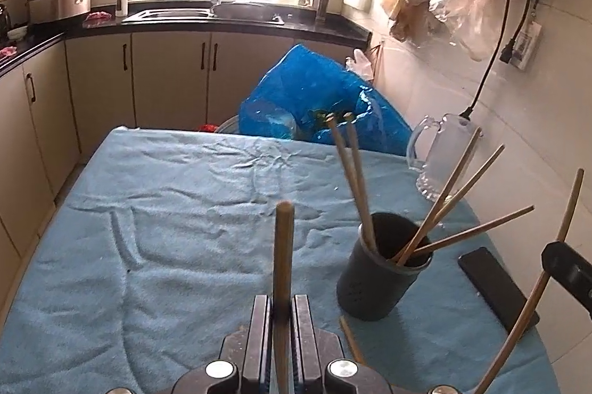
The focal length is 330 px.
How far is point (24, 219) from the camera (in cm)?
104.4
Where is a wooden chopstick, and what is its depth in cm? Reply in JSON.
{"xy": [519, 328], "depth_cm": 14.5}
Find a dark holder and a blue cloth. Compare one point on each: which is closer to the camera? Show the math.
Dark holder: at (371, 285), depth ≈ 31.8 cm
Blue cloth: at (152, 261), depth ≈ 36.6 cm
Compare the depths: 31.8 < 36.6
Closer to the camera: dark holder
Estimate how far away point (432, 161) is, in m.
0.544
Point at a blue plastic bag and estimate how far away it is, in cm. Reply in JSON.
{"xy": [291, 103], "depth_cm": 82.2}
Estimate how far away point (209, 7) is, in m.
1.554
